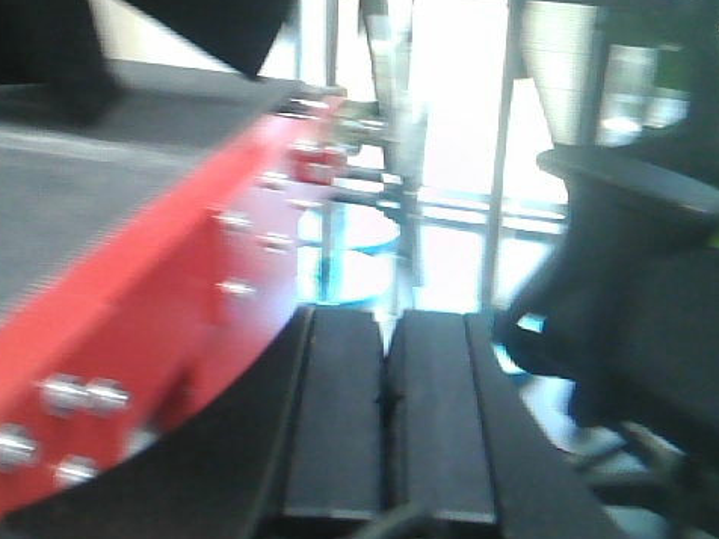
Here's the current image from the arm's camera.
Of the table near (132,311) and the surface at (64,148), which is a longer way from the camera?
surface at (64,148)
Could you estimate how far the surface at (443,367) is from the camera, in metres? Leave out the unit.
0.098
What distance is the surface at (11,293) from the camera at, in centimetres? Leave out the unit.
36.9
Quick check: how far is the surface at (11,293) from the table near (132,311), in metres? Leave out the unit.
0.066
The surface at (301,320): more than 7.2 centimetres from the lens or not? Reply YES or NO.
YES
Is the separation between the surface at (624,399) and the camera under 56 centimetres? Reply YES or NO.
NO
